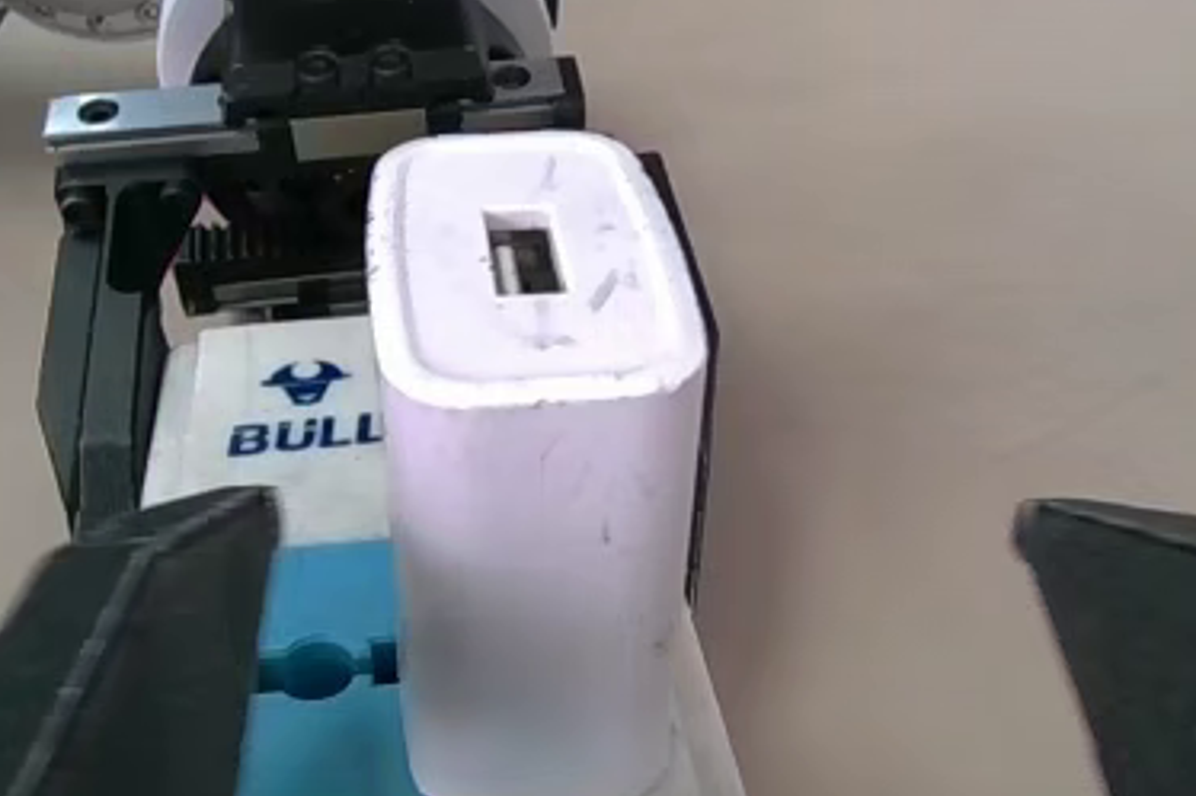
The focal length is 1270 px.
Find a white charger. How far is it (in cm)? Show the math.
Location: (542, 337)
Endpoints: (387, 485), (696, 459)
Span in pixels = sqrt((696 - 387)^2 + (485 - 459)^2) = 310 px
Physical span ≈ 2.4 cm
Distance from the camera = focal length * physical span / span in pixels = 1270 * 2.4 / 310 = 9.8 cm
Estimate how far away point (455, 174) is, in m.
0.117
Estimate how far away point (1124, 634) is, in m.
0.089
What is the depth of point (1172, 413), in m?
0.218
